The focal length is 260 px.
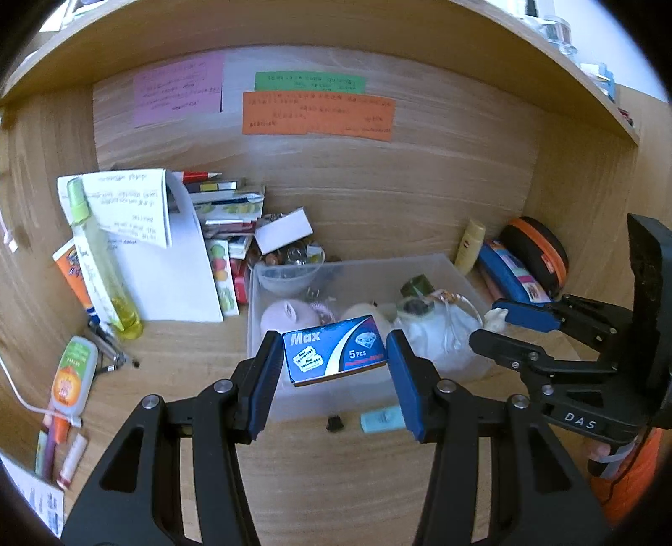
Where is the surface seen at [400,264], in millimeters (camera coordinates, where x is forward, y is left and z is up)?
(328, -82, 10)

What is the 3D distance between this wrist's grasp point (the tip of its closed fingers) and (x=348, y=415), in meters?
0.145

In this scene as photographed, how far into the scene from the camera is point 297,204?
37.0cm

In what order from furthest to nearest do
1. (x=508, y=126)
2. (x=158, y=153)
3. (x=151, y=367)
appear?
(x=508, y=126)
(x=158, y=153)
(x=151, y=367)

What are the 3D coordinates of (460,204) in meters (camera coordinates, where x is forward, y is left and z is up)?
(0.408, -0.218, 0.120)

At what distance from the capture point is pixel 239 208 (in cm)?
27.1

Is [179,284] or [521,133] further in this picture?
[521,133]

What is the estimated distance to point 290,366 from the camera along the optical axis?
10.8cm

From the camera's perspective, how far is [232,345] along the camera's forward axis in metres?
0.284

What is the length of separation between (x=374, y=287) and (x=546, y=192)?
38.7 centimetres

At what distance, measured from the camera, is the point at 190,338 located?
28.2 cm

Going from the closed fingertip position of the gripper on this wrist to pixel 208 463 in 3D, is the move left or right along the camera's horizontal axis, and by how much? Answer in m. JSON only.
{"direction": "left", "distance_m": 0.029}

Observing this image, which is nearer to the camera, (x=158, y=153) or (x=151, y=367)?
(x=151, y=367)

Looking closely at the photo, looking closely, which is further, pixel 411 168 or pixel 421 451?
pixel 411 168

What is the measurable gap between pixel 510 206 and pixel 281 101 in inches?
17.62

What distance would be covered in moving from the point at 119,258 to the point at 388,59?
0.434 meters

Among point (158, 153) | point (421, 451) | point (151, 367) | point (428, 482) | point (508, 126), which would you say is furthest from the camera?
point (508, 126)

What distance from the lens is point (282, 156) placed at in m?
0.325

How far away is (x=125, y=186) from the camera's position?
0.526ft

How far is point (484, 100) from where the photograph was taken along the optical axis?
0.297 meters

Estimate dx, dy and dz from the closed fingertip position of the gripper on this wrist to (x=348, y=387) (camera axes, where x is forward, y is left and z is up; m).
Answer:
(0.052, -0.009, -0.053)

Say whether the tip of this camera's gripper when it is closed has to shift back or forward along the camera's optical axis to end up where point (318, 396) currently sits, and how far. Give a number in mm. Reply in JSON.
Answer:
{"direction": "forward", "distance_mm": 52}

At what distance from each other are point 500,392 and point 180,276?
411mm

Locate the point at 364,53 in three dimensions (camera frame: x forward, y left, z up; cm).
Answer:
(24.8, -3.6, 28.8)

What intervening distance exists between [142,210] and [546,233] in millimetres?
544

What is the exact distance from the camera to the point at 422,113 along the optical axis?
1.015 ft

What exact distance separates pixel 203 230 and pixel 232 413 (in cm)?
23.6
